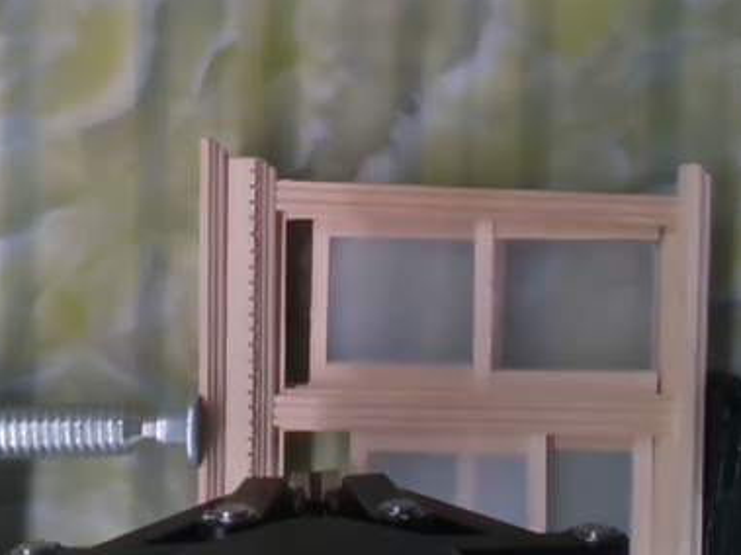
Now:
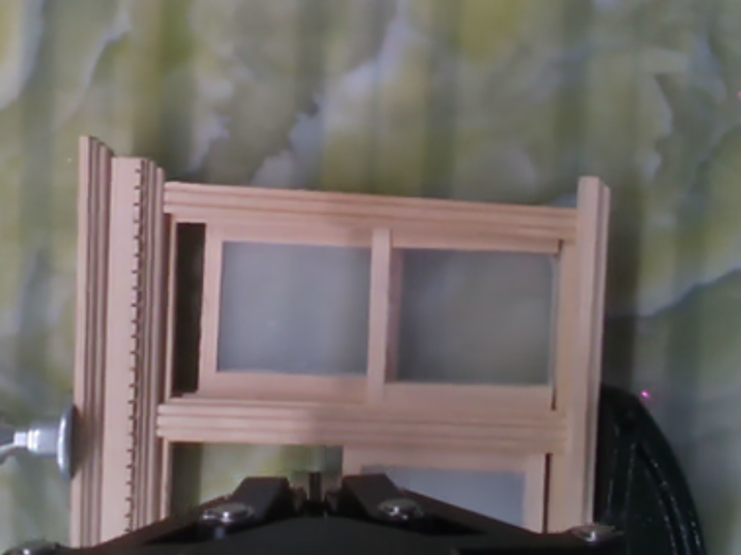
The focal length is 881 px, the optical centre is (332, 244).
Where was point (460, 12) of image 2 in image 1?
[552, 11]
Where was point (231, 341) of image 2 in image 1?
[340, 332]
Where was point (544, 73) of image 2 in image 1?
[635, 67]
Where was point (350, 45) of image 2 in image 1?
[447, 47]
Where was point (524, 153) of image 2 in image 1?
[618, 145]
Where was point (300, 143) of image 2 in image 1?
[400, 141]
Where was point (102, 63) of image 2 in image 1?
[212, 70]
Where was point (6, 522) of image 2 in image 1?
[126, 514]
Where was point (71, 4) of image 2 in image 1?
[182, 16]
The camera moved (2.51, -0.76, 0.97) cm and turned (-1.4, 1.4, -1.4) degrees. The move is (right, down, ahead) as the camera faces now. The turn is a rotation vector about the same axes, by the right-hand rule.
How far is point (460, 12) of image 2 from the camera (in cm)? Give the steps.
In image 1: (552, 11)
Lens distortion: small
With the camera's turn undone = (552, 11) rotated by (1.4, -1.4, 1.4) degrees = (537, -6)
Shift in x = 537 - 460 = 77 px
Pixels from centre = 537 - 332 = 205 px
Depth = (focal length * move right - pixels from centre * move ahead) / shift = (881 * 2.51 - 205 * 0.97) / 77 = (2211.31 - 198.85) / 77 = 2012.46 / 77 = 26.1 cm
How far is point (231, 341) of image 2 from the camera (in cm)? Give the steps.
In image 1: (340, 332)
Lens distortion: small
With the camera's turn undone = (340, 332) rotated by (1.4, -1.4, 1.4) degrees = (317, 310)
Shift in x = 317 - 231 = 86 px
Pixels from centre = 317 - 332 = -15 px
Depth = (focal length * move right - pixels from centre * move ahead) / shift = (881 * 2.51 - (-15) * 0.97) / 86 = (2211.31 - (-14.55)) / 86 = 2225.86 / 86 = 25.9 cm
